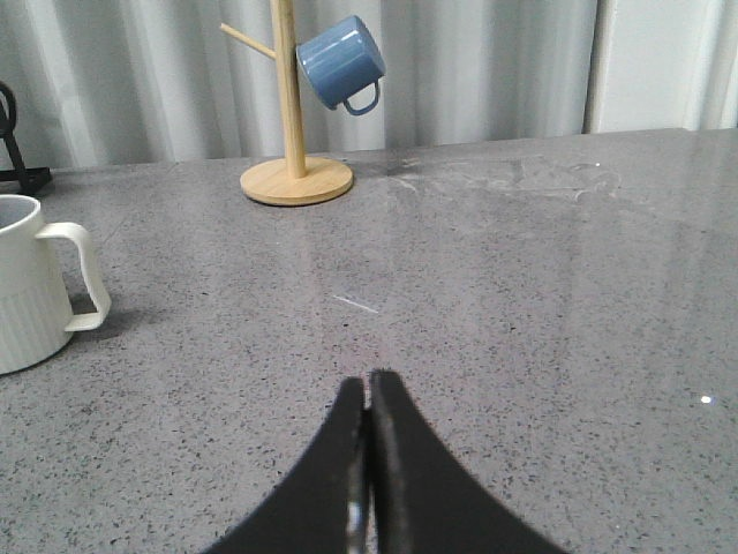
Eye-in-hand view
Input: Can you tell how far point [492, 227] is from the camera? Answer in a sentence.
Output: From the viewpoint of this photo, point [492, 227] is 515 mm away.
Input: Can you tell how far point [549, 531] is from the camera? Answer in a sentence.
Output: From the viewpoint of this photo, point [549, 531] is 241 mm away.
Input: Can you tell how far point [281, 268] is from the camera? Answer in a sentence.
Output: From the viewpoint of this photo, point [281, 268] is 470 mm away.
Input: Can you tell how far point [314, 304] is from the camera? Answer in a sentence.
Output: From the viewpoint of this photo, point [314, 304] is 416 mm away.
